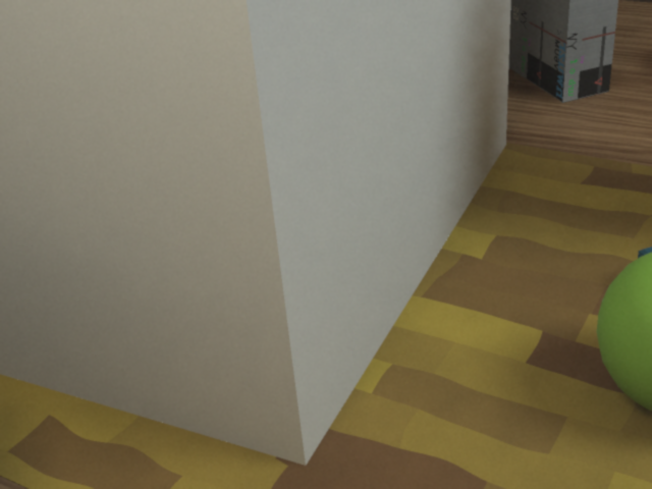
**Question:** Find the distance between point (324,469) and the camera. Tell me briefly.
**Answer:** Roughly 36.9 centimeters.

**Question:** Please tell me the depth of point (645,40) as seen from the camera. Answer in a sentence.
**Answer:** Point (645,40) sits about 72.7 centimeters away.

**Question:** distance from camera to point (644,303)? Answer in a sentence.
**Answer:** That's 35.0 centimeters.

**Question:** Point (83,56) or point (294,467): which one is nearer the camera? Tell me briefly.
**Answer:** Point (83,56), I think.

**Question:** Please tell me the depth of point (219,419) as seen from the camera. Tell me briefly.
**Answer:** Somewhere near 38.0 centimeters.

